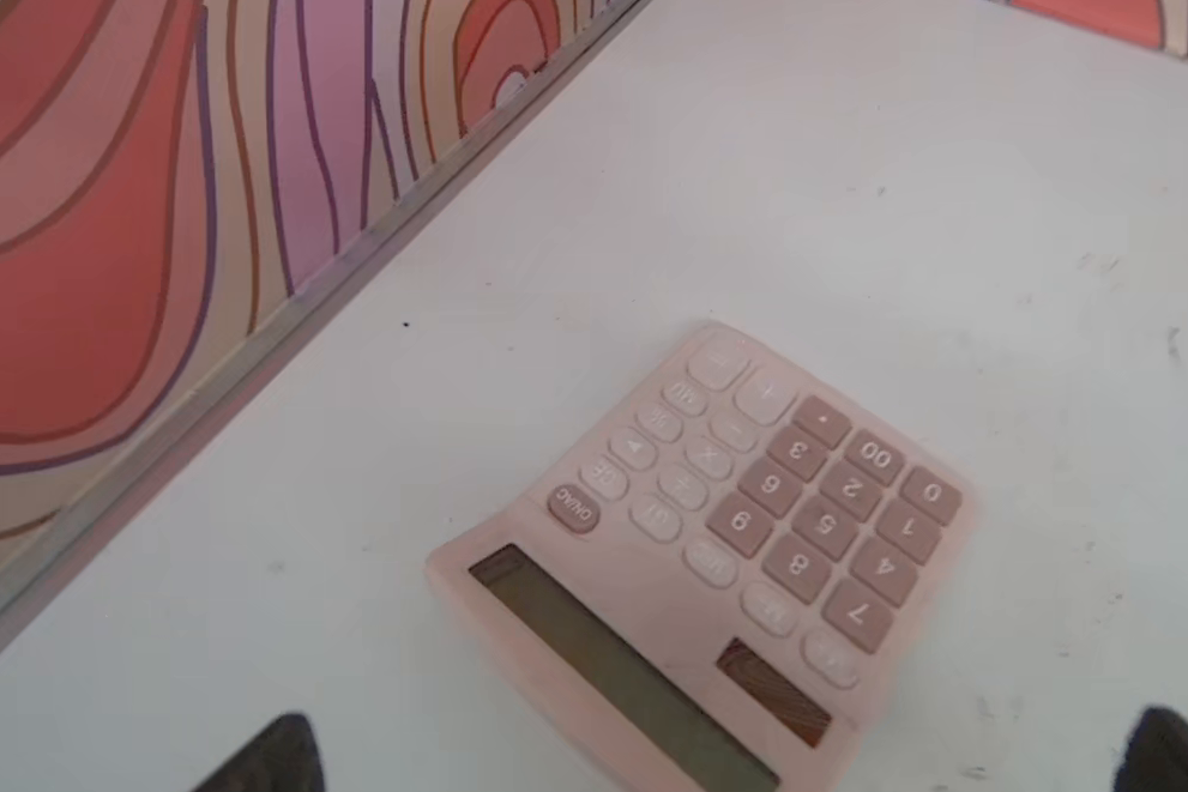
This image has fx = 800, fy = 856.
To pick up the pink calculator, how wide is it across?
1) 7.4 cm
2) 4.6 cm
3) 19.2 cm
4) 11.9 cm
4
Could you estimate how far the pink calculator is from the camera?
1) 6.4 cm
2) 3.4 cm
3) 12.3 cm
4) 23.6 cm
4
